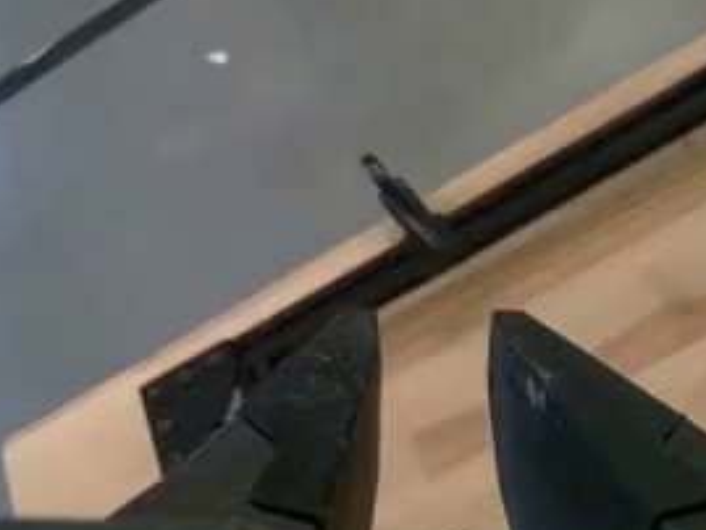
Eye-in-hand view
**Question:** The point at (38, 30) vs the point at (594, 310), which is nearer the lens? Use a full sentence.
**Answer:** Comparing the point at (38, 30) and the point at (594, 310), the smaller distance from the camera belongs to the point at (594, 310).

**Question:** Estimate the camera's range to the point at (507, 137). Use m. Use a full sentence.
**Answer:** From the lens, the point at (507, 137) is about 1.45 m away.

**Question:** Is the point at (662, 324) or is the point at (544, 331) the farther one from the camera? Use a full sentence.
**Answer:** For the point at (662, 324) versus the point at (544, 331), the deeper object is the point at (662, 324).

